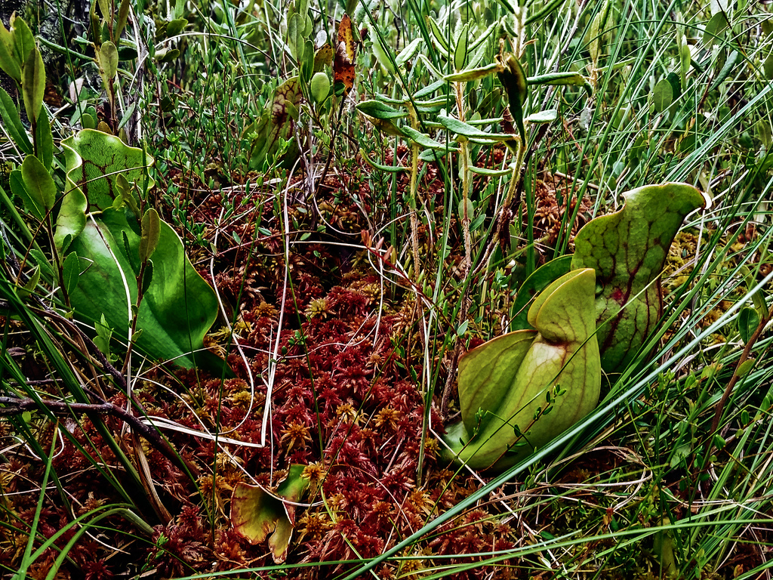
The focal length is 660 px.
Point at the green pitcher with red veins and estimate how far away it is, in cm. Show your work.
Position in the image: (530, 380)
Edge pixels: (467, 464), (595, 276)
Span in pixels = sqrt((595 - 467)^2 + (464 - 276)^2) = 227 px
Actual span ≈ 11.5 cm
Distance from the camera = focal length * actual span / span in pixels = 660 * 11.5 / 227 = 33.4 cm
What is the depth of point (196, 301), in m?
0.380
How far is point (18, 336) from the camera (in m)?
0.381
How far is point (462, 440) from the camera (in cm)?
35.5
